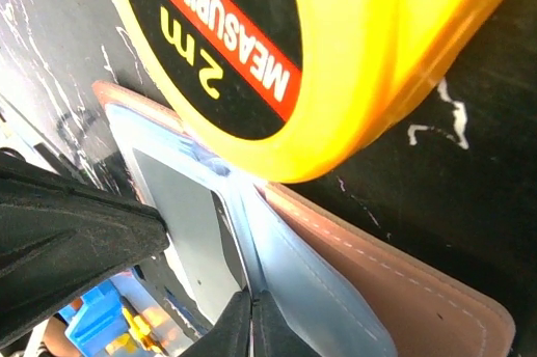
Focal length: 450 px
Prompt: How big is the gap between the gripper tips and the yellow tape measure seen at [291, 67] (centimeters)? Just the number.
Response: 10.7

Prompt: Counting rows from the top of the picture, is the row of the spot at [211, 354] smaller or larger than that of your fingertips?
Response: larger

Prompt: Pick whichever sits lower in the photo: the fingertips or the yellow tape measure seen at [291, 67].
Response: the fingertips

